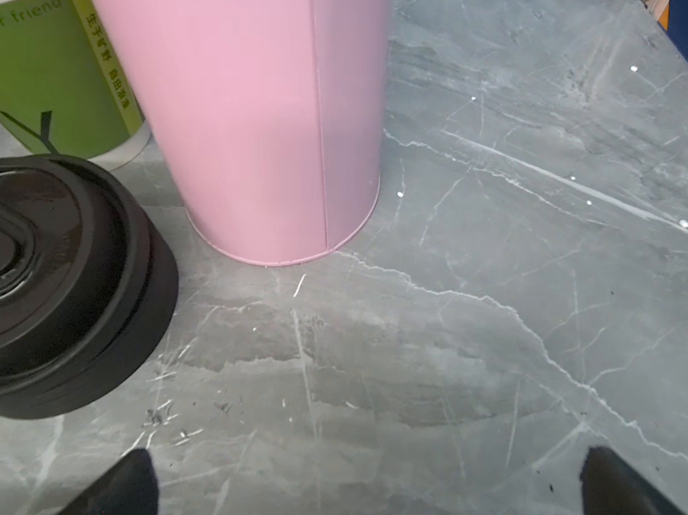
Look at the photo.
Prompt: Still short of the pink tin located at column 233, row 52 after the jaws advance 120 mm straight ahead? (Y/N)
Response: N

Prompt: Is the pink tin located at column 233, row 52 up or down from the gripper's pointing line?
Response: up

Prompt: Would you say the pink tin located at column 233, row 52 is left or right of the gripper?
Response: left

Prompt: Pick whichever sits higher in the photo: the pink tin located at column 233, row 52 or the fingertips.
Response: the pink tin located at column 233, row 52

